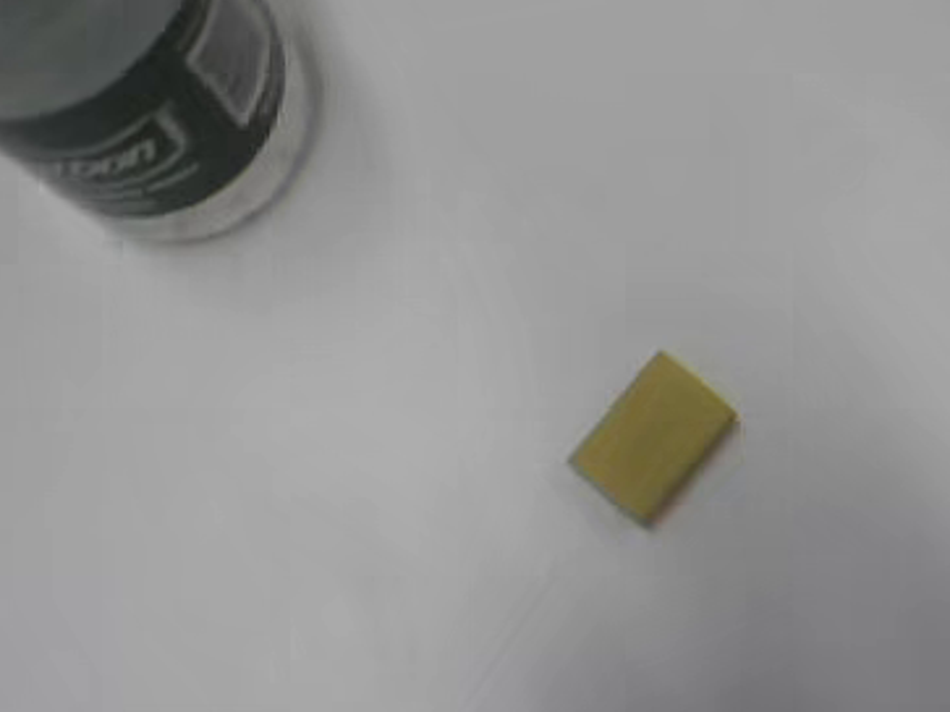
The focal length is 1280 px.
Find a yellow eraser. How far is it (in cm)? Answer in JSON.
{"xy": [652, 438], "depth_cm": 26.8}
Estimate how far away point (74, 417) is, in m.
0.281
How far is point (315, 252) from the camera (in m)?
0.283
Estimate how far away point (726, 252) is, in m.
0.281
